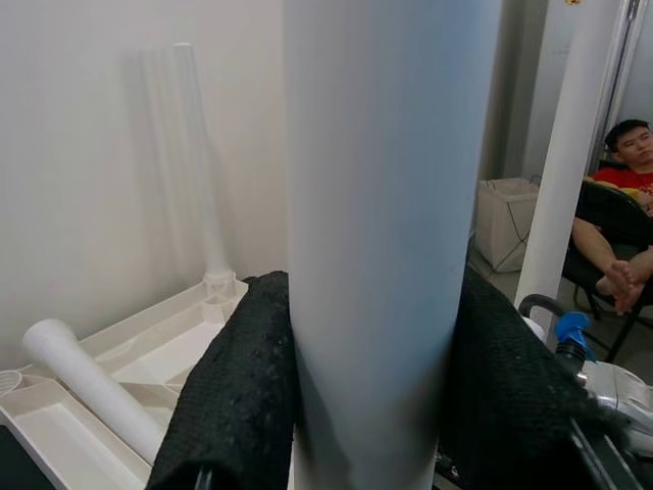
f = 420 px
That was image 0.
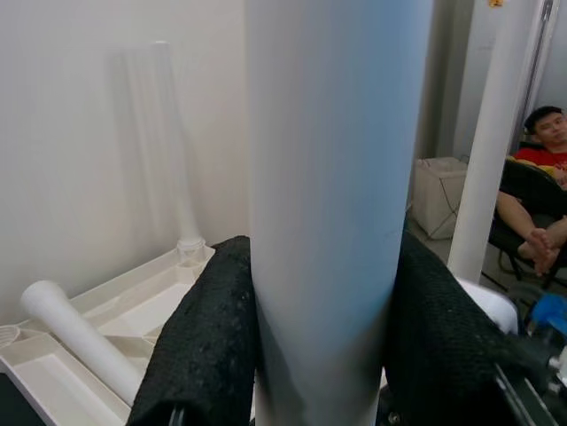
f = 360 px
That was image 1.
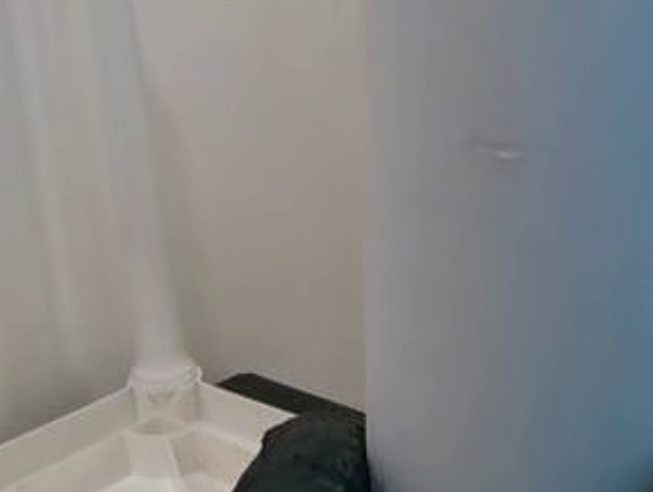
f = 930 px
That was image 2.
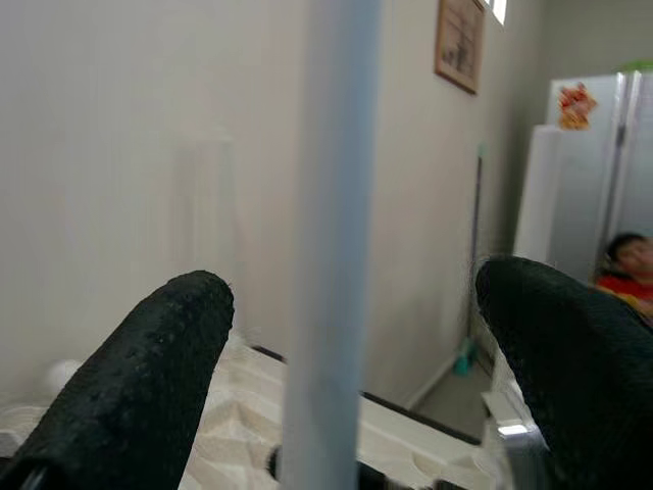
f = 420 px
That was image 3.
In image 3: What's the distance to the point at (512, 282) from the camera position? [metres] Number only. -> 0.090
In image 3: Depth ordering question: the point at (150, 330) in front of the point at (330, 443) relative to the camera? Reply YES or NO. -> YES
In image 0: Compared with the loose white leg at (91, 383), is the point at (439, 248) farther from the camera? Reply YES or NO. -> NO
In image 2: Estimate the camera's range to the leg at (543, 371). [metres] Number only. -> 0.071
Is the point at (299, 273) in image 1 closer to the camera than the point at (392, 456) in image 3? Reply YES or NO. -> YES
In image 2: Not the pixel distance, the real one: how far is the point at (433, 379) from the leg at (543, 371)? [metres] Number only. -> 0.009
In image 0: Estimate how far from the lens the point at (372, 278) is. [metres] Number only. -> 0.061
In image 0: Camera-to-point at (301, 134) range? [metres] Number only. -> 0.061
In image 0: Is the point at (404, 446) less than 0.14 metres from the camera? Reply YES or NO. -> YES
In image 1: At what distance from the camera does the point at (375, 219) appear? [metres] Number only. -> 0.062
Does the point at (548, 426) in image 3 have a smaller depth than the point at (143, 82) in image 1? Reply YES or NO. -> YES
